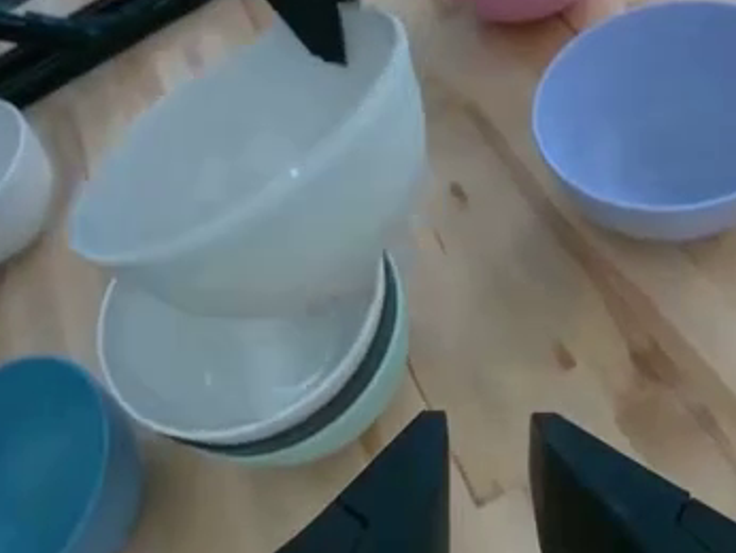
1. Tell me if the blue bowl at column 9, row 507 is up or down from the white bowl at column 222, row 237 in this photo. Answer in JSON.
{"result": "down"}
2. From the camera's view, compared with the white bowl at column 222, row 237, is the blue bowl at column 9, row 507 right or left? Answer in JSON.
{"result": "left"}
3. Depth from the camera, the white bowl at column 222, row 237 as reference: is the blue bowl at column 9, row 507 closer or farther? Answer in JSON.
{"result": "farther"}
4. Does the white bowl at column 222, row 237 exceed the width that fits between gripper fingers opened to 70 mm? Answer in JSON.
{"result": true}
